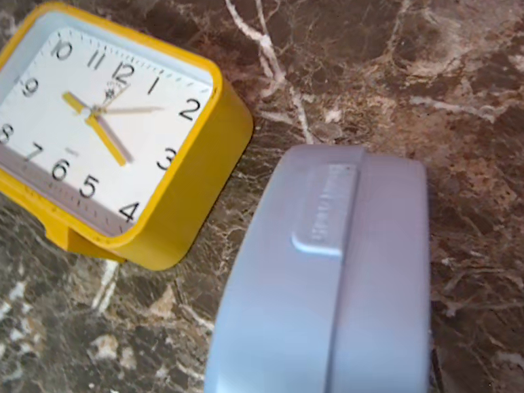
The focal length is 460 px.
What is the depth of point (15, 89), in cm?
26.7
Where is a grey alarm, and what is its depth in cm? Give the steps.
Position in the image: (311, 364)
Endpoints: (208, 356), (430, 369)
Span in pixels = √((430 − 208)² + (369 − 356)²) = 222 px
True span ≈ 3.7 cm
Distance = focal length × true span / span in pixels = 460 × 3.7 / 222 = 7.7 cm
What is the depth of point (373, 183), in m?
0.101
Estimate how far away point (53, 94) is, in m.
0.259
